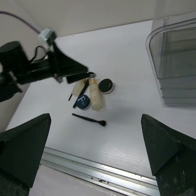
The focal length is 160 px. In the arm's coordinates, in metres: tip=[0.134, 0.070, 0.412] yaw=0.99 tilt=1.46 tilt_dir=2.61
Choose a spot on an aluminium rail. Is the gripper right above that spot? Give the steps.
Aluminium rail: at (101, 172)
Going straight down, the gripper lands at: (161, 173)
Offset right in the image ≈ -0.187 m
Offset up in the image ≈ 0.015 m
Image right, in the arm's axes = (cos(yaw), sin(yaw)) = (cos(0.99), sin(0.99)) = (0.549, 0.836)
Image up, in the arm's axes = (-sin(yaw), cos(yaw)) = (-0.836, 0.549)
Move = offset right × image right + offset up × image up = -0.187 × (0.549, 0.836) + 0.015 × (-0.836, 0.549) = (-0.115, -0.148) m
Goal = tip + move = (0.134, 0.070) + (-0.115, -0.148) = (0.019, -0.078) m
Length of the move = √((-0.115)² + (-0.148)²) = 0.187 m
Lined up (within 0.02 m)? 0.187 ≥ 0.02, so no
